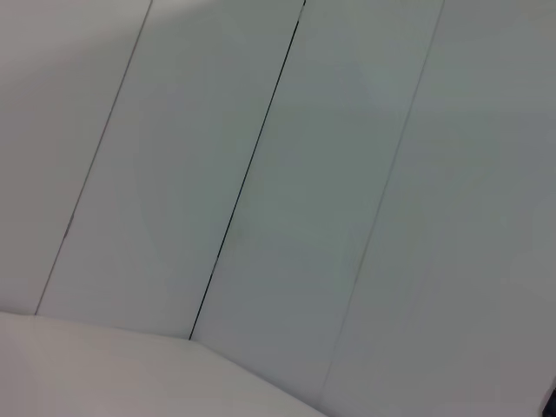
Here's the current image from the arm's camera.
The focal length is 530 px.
Estimate depth: the spot at pixel (126, 139). A rough figure will do.
=> Approximately 1.07 m.
Can you estimate how far the spot at pixel (388, 177) is from the spot at pixel (539, 148)? A rough figure will do.
=> Approximately 0.28 m.
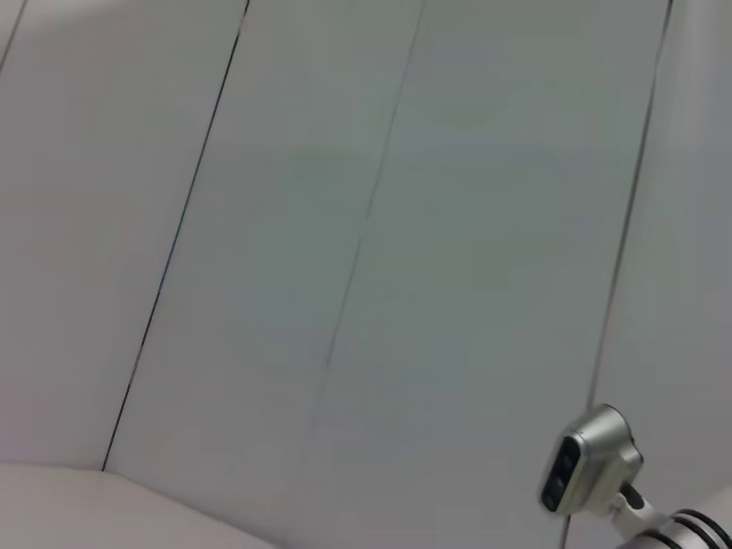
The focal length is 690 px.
Estimate depth: the spot at pixel (506, 41). A rough figure will do.
=> Approximately 1.07 m.
Can you estimate how far the spot at pixel (506, 41) is from the spot at pixel (655, 111)? A rough figure will do.
=> Approximately 0.27 m.
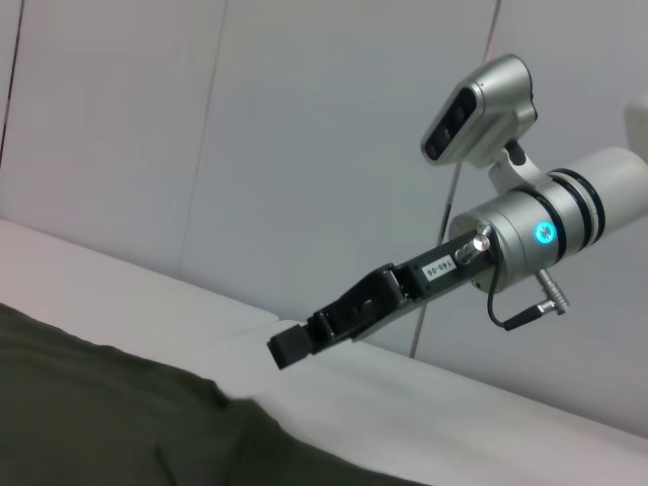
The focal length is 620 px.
Estimate depth: the spot at pixel (408, 435). A rough figure will do.
=> Approximately 0.55 m.
Can you estimate how far the spot at pixel (498, 387) is from the spot at pixel (329, 27)? A rough figure will do.
=> Approximately 0.52 m.
